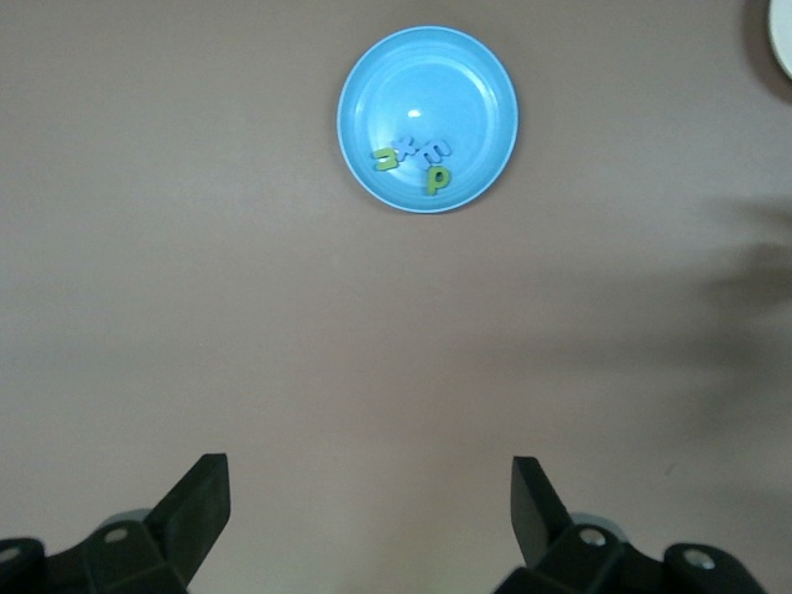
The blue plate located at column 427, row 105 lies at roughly 55 centimeters from the camera.
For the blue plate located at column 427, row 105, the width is 20 centimeters.
